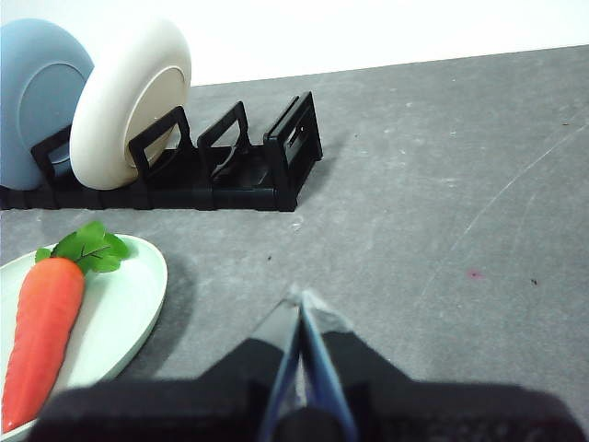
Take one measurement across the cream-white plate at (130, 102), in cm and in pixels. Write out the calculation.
True size ≈ 17.8 cm
Edges: (77, 178), (176, 26)
Size in pixels = sqrt((176 - 77)^2 + (178 - 26)^2) = 181 px
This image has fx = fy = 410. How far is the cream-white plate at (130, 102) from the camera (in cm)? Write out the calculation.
Distance = focal length * true size / size in pixels = 410 * 17.8 / 181 = 40.3 cm
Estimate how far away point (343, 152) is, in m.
0.484
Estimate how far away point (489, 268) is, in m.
0.291
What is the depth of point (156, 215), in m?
0.445
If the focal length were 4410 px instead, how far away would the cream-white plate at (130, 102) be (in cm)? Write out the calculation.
Distance = focal length * true size / size in pixels = 4410 * 17.8 / 181 = 433.7 cm
